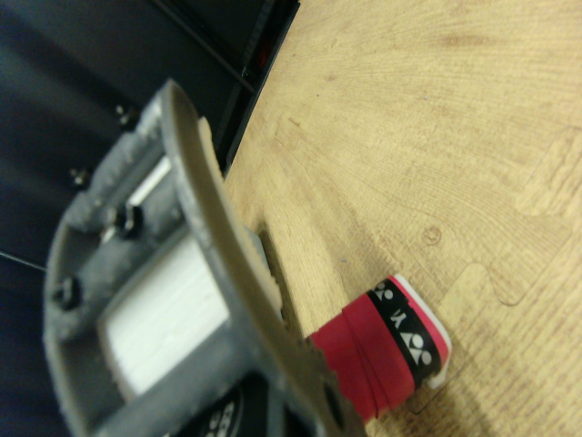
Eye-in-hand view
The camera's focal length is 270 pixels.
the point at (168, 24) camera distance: 0.593 meters.
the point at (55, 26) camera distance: 0.539 meters.
